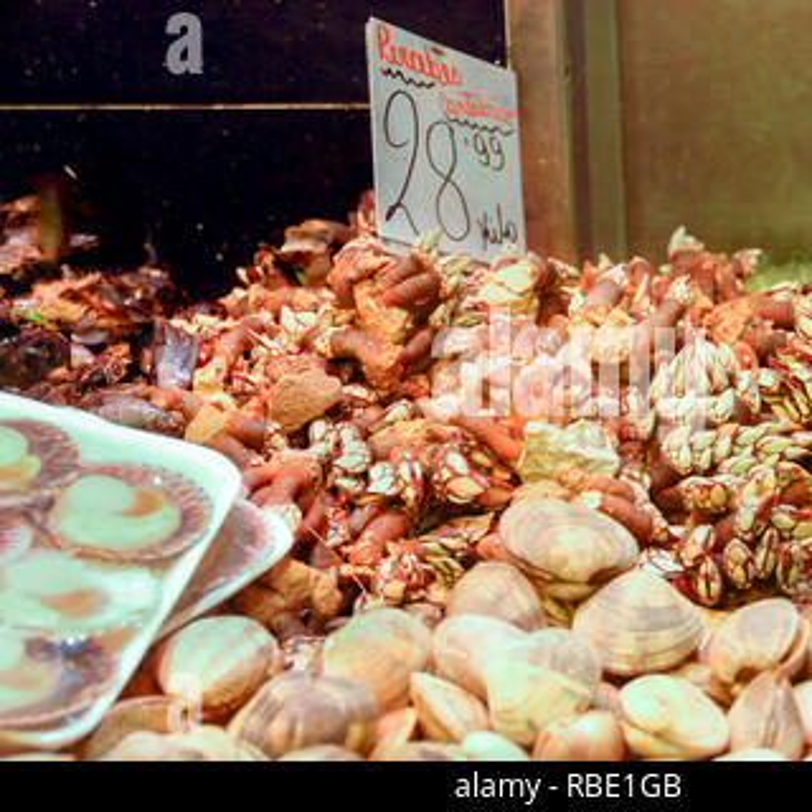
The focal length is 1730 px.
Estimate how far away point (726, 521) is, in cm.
77.2
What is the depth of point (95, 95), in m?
1.061
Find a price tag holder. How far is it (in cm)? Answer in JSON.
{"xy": [442, 145], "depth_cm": 101.8}
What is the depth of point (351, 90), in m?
1.066
